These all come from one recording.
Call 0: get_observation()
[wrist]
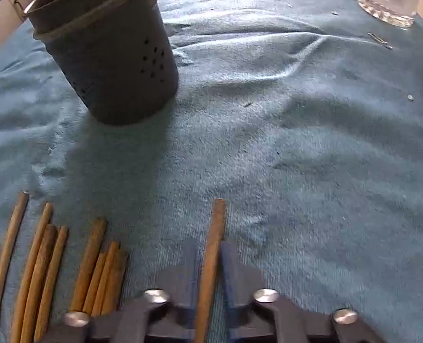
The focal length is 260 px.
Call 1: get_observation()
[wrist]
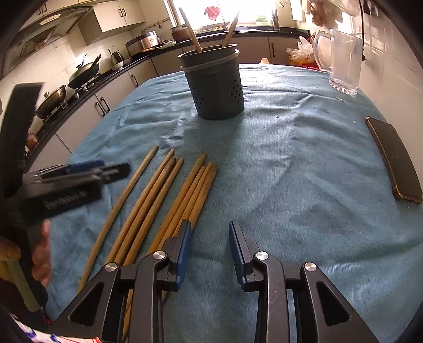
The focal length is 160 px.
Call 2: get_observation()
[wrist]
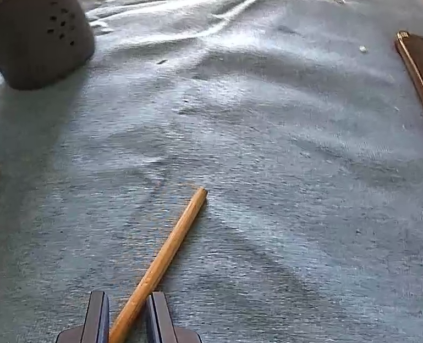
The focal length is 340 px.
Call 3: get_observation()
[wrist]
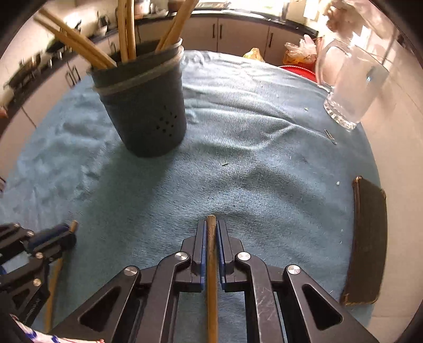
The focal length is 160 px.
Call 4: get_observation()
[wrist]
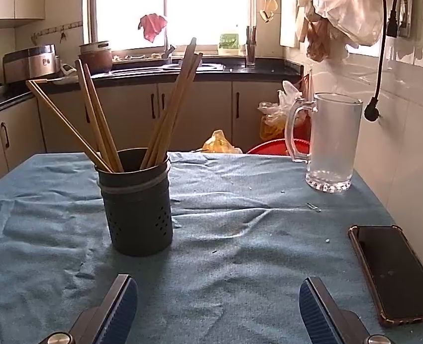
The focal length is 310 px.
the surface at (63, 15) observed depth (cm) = 182.4
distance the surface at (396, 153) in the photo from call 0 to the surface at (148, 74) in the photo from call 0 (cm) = 17.0
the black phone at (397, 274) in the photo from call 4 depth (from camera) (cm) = 27.7
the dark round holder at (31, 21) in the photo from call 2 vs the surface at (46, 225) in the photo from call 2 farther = dark round holder at (31, 21) in the photo from call 2
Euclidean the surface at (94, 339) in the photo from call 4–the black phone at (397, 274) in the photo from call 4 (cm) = 32.0
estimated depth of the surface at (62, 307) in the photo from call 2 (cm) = 12.3
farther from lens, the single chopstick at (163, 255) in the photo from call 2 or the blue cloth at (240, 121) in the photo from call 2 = blue cloth
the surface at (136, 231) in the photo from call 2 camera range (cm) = 14.3
